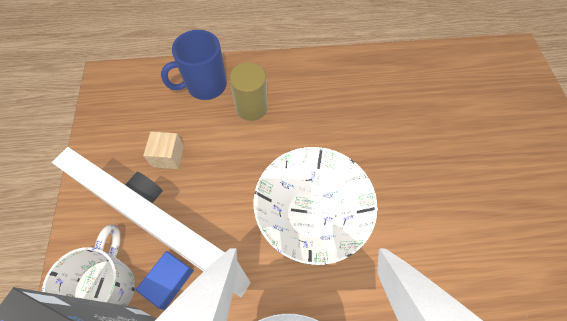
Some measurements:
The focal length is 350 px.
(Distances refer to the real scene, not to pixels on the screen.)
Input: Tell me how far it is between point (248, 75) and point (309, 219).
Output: 22.1 centimeters
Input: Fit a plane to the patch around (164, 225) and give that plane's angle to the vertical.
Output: 90 degrees
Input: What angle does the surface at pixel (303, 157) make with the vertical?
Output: 38 degrees
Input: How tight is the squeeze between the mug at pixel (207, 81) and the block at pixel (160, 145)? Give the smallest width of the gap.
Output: 8.3 centimeters
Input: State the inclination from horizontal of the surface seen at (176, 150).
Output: 89 degrees
